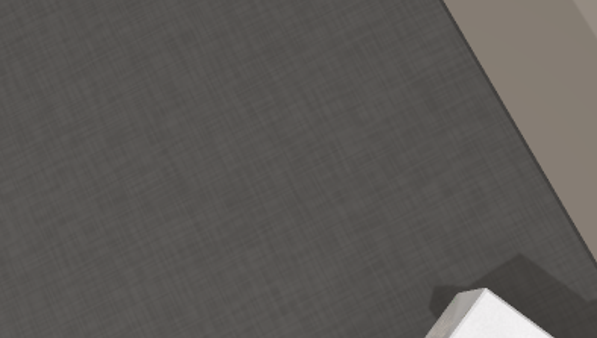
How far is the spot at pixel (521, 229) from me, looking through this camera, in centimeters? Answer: 29.8 cm
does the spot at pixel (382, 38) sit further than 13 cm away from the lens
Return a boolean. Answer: true
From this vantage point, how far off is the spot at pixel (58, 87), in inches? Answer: 12.3 in
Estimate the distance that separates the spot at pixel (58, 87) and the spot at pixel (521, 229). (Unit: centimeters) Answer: 17.9 cm
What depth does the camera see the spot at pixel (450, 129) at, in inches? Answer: 12.0 in
